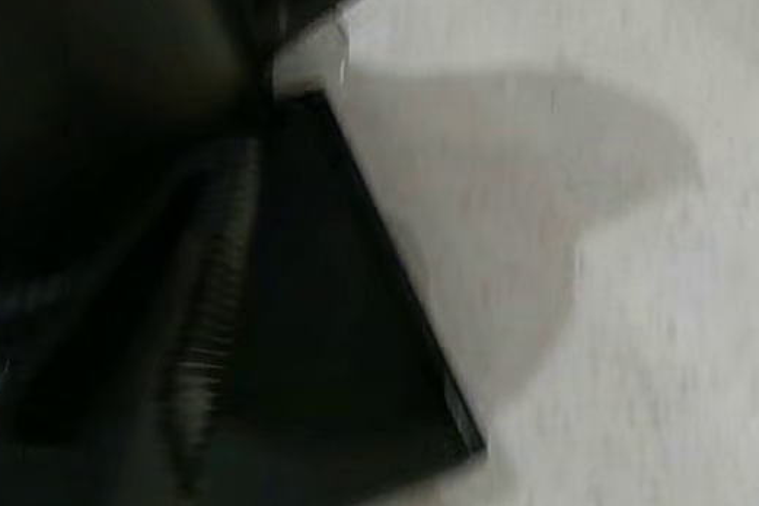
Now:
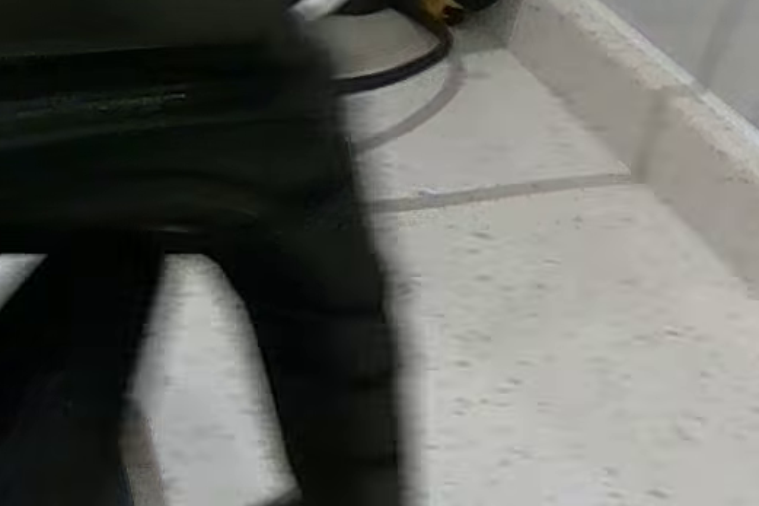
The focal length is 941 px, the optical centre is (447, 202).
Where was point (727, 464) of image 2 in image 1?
out of view
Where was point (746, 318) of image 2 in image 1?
out of view
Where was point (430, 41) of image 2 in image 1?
out of view
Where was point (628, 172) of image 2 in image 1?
out of view
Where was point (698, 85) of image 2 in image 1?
out of view
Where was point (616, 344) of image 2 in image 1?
out of view
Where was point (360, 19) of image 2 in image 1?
out of view
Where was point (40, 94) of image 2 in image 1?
out of view
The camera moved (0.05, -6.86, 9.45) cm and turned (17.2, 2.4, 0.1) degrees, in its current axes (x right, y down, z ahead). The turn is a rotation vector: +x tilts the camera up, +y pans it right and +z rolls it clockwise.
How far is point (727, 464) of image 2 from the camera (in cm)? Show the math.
In image 1: out of view, so can't triangulate
Depth ≈ 29.3 cm
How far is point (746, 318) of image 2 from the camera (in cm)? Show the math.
In image 1: out of view, so can't triangulate
Depth ≈ 34.3 cm
